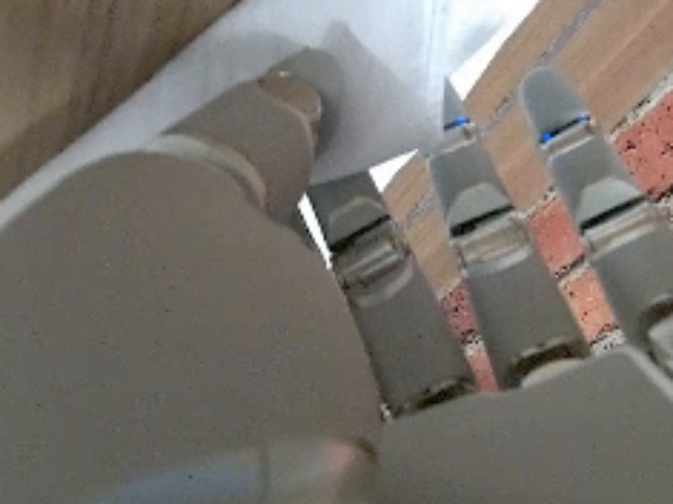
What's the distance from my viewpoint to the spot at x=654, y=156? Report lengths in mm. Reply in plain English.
The range from the camera to the spot at x=654, y=156 is 533 mm.
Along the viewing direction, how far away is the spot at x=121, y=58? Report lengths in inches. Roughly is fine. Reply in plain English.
The spot at x=121, y=58 lies at roughly 5 in from the camera.
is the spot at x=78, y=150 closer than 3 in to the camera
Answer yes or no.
No
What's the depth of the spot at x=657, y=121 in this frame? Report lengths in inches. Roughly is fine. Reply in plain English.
Seen from the camera, the spot at x=657, y=121 lies at a depth of 21 in.
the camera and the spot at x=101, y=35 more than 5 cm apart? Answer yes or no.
Yes
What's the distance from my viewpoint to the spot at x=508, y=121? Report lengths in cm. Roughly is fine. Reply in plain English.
The depth of the spot at x=508, y=121 is 35 cm.
